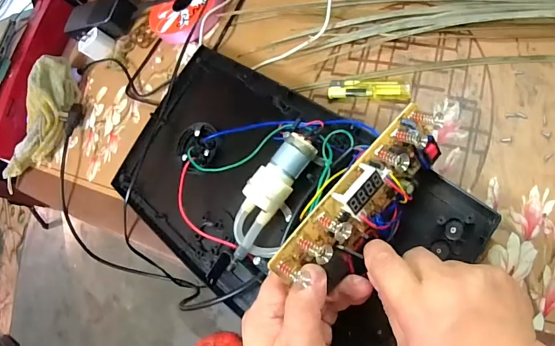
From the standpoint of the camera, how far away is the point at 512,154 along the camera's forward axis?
31.1 centimetres

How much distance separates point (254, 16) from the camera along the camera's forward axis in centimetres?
46.8

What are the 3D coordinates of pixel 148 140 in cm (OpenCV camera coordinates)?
(-14.8, -3.9, 45.0)

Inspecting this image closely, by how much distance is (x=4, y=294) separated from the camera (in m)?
1.79

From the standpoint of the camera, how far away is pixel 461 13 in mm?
341

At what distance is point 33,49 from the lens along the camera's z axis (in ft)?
1.95

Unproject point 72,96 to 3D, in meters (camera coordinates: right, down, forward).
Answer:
(-0.320, -0.127, 0.571)

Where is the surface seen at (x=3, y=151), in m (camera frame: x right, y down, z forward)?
(-0.513, -0.053, 0.637)

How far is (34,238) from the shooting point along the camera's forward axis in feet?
5.58

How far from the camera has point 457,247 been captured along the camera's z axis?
0.28 metres

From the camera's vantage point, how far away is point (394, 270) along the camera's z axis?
0.23 metres

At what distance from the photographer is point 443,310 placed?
0.653ft
